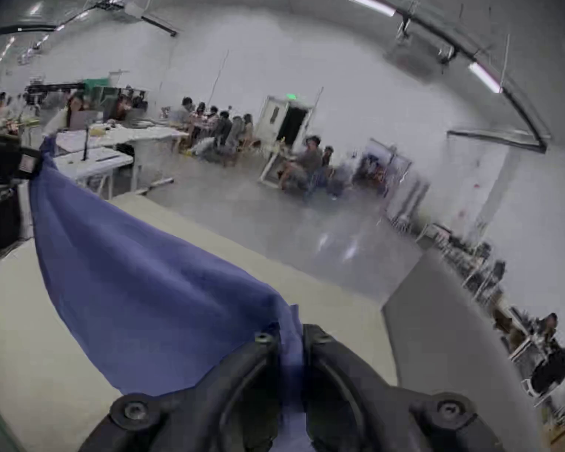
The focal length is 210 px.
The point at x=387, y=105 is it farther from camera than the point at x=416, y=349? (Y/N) Y
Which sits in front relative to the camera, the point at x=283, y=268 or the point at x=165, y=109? point at x=283, y=268
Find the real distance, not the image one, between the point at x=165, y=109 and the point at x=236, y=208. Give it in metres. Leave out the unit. 3.11
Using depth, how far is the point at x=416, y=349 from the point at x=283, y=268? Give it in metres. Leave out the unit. 0.86
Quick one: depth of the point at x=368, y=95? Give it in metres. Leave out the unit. 5.36
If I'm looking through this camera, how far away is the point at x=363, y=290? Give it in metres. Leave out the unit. 2.36
